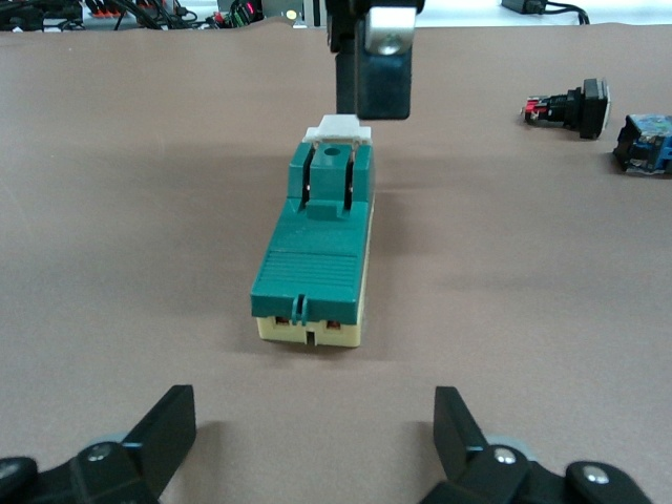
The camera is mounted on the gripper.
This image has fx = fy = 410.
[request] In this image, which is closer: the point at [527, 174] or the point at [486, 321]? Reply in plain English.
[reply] Measured from the camera, the closer of the point at [527, 174] and the point at [486, 321] is the point at [486, 321].
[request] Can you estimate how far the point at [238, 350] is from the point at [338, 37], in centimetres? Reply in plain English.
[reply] A straight line from the point at [338, 37] to the point at [238, 350] would be 17.8 cm long.
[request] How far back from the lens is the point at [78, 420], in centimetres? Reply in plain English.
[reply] The point at [78, 420] appears at a camera distance of 15.3 cm.
